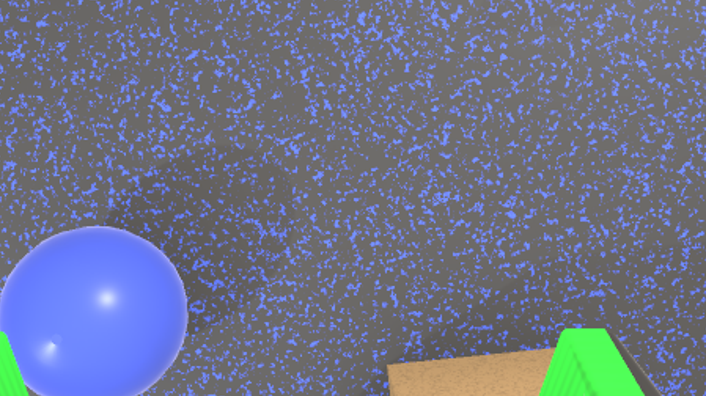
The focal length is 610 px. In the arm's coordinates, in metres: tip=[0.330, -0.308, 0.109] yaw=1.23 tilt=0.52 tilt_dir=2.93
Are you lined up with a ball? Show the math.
Ball: pixel (93, 316)
Where the gripper would land: (313, 264)
Gap right in the picture ~ -0.058 m
Gap up in the picture ~ -0.007 m
Picture right, in the arm's axes = (cos(yaw), sin(yaw)) = (cos(1.23), sin(1.23)) = (0.334, 0.942)
Picture up, in the arm's axes = (-sin(yaw), cos(yaw)) = (-0.942, 0.334)
Move = gap right * picture right + gap up * picture up = -0.058 * (0.334, 0.942) + (-0.007) * (-0.942, 0.334) = (-0.013, -0.057) m
Target = tip + move = (0.330, -0.308) + (-0.013, -0.057) = (0.317, -0.365) m
Length of the move = sqrt((-0.013)**2 + (-0.057)**2) = 0.058 m
Lined up (within 0.02 m)? 0.058 >= 0.02, so no
